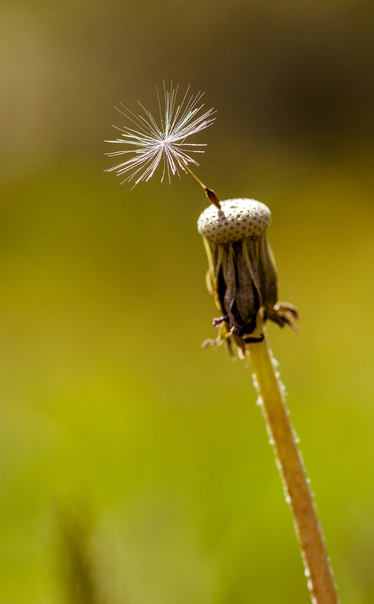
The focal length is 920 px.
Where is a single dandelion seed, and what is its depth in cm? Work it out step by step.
Position in the image: (162, 138)
Endpoints: (117, 175), (203, 105)
Apparent size = sqrt((203 - 117)**2 + (175 - 105)**2) = 111 px
Actual size ~ 1.3 cm
Distance from the camera = focal length * actual size / apparent size = 920 * 1.3 / 111 = 10.8 cm
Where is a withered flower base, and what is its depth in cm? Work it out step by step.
Position in the image: (242, 273)
Endpoints: (232, 200), (247, 354)
Apparent size = sqrt((247 - 232)**2 + (354 - 200)**2) = 155 px
Actual size ~ 1.6 cm
Distance from the camera = focal length * actual size / apparent size = 920 * 1.6 / 155 = 9.5 cm
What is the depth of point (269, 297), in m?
0.097
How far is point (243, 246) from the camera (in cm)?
9.4
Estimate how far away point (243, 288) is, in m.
0.096
